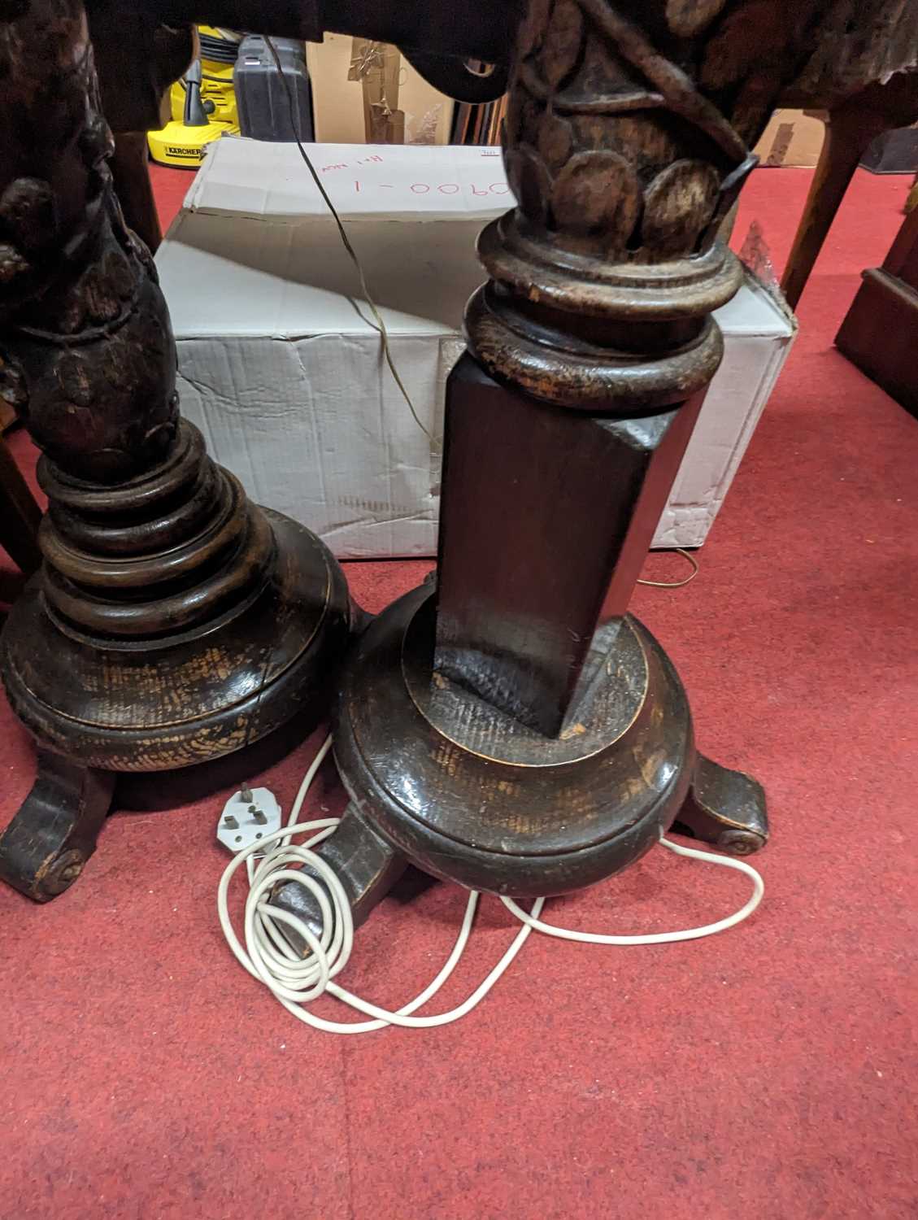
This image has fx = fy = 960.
Operator: The scrolled foot at pixel column 724, row 809: how wide? Give it in inches. No need to be exact.
Robot: About 3 inches
Operator: distance camera the circular wooden base at pixel column 511, row 768
Give it in inches. No need to be exact.
Robot: About 28 inches
Operator: Planning a pinch grasp on the circular wooden base at pixel column 511, row 768: how wide is it? Give it in inches. No need to be exact.
Robot: About 10 inches
Operator: Would you say the scrolled foot at pixel column 724, row 809 or the cardboard box flap at pixel column 351, row 180 is farther from the camera?
Robot: The cardboard box flap
